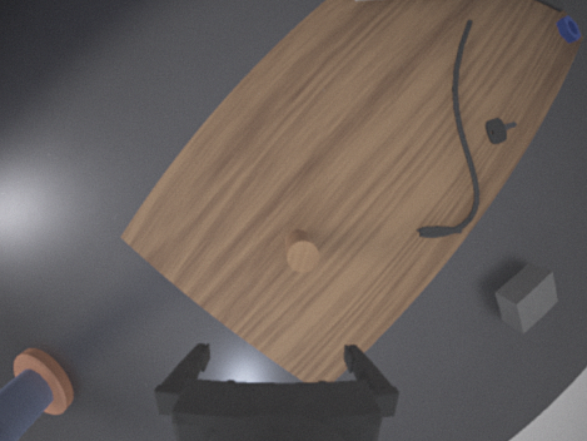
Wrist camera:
1. What's the camera depth reading for the block at 527,297, in centimetres?
24 cm
2. Based on this photo, what's the distance between the key at 497,130 and the cylinder at 301,251, in centimetres?
23 cm
3. Would the cylinder at 301,251 be more than 50 cm from the camera in this shot?
no
4. Is the key at 497,130 nearer than 62 cm to the camera or not?
yes
5. Does the point at 322,246 sit beyond the 10 cm mark from the camera?
yes
6. Judging from the image, how far is the point at 51,124 from the block at 527,297, in centimetres?
50 cm
